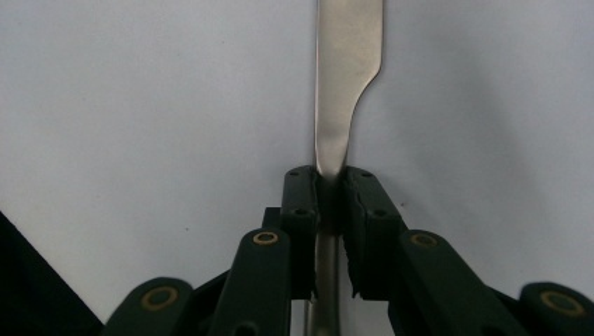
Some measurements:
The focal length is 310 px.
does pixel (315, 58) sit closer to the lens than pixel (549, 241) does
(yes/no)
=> Yes
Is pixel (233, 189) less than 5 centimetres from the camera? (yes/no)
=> No
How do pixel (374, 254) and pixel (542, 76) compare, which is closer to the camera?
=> Pixel (374, 254)
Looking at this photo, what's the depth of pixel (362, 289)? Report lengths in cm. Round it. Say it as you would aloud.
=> Seven centimetres
